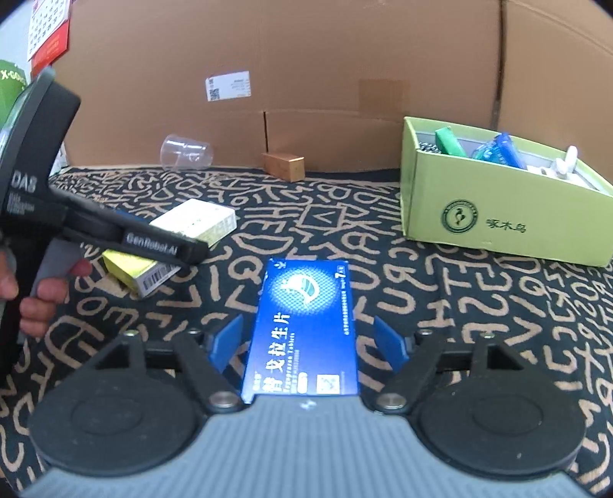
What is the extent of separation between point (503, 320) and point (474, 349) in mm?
138

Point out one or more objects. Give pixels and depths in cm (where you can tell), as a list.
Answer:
- blue medicine box (306, 330)
- yellow box (136, 267): 18.7 cm
- green open box (497, 214): 21.4 cm

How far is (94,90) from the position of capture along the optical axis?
1.223 ft

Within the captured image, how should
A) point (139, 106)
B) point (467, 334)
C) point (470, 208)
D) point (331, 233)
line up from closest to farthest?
point (467, 334) → point (470, 208) → point (331, 233) → point (139, 106)

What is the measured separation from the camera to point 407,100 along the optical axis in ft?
0.955

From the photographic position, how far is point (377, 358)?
15.4 cm

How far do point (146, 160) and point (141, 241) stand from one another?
0.383m

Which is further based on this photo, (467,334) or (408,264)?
(408,264)

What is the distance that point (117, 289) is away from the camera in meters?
0.197

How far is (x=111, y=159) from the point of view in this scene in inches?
17.91

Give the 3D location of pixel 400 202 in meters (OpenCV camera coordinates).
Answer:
(0.109, -0.054, 0.318)

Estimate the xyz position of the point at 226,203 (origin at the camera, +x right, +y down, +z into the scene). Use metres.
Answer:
(-0.097, -0.054, 0.327)

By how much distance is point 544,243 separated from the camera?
0.214 metres

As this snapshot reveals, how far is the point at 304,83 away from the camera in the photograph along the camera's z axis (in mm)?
310

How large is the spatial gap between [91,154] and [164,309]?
1.734 feet

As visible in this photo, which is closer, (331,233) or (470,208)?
(470,208)

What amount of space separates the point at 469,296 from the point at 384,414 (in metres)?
0.179

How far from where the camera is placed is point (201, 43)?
0.298m
